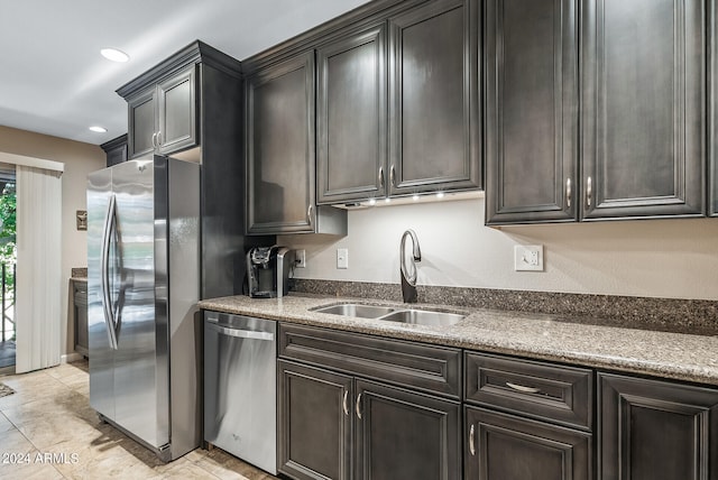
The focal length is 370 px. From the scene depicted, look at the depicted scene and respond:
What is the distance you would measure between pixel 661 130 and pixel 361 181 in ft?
4.15

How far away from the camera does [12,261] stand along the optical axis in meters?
3.92

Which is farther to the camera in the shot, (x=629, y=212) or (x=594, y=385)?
(x=629, y=212)

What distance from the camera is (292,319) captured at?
177 cm

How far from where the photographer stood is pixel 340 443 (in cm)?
163

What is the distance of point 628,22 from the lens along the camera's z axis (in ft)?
4.34

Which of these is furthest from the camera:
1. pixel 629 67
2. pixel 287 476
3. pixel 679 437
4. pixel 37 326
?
pixel 37 326

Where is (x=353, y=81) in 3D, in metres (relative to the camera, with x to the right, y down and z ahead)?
(-0.03, -0.88, 2.02)

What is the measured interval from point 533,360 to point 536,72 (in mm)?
1129

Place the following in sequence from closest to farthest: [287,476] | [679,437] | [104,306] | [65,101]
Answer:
[679,437], [287,476], [104,306], [65,101]

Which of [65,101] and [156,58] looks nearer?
[156,58]

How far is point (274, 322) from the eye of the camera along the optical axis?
1862 mm

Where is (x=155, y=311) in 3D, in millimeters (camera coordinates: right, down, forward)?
(-1136, 397, 2037)

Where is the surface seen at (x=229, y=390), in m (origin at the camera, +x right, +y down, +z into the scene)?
(-0.74, 0.86, 2.07)

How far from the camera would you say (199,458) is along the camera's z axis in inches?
83.5

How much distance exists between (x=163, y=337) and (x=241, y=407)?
60cm

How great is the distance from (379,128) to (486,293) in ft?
3.38

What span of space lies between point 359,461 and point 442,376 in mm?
583

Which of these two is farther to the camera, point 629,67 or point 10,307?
point 10,307

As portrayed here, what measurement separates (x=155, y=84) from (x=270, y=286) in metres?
1.65

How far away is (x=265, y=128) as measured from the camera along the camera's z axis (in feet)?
7.98

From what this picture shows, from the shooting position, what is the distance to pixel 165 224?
206 centimetres

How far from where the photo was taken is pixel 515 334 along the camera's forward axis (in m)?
1.31
